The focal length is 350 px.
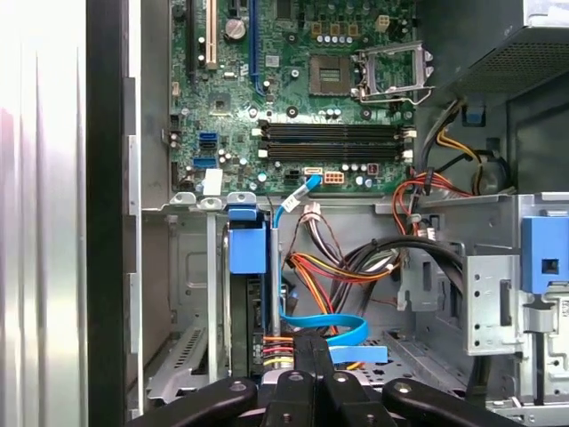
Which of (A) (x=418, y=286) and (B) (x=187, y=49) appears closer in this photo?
(A) (x=418, y=286)

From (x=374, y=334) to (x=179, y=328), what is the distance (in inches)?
7.91

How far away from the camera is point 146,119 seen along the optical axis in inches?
10.80

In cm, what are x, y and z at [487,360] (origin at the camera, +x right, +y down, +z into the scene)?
(13.1, 9.2, 22.5)

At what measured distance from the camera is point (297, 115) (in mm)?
348

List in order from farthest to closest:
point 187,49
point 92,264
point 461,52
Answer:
1. point 187,49
2. point 461,52
3. point 92,264

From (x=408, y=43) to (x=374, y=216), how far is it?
0.171 metres

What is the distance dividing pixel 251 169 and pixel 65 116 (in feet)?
0.650

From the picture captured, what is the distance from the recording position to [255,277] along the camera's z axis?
0.690 feet

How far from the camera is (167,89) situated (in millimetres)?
338

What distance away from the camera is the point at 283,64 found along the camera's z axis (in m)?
0.348

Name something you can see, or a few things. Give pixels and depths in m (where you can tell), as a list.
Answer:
- blue rail cap (247,252): 0.207 m
- disk (255,311): 0.211 m
- blue flat cable (311,325)

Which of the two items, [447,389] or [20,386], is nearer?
[447,389]

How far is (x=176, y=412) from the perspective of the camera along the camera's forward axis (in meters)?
0.093

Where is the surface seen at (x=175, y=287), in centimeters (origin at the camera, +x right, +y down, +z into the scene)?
(-11.0, 7.0, 35.4)

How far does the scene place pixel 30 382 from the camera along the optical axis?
1.146 ft

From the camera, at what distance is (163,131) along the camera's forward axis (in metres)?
0.323

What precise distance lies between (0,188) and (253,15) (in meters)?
0.305
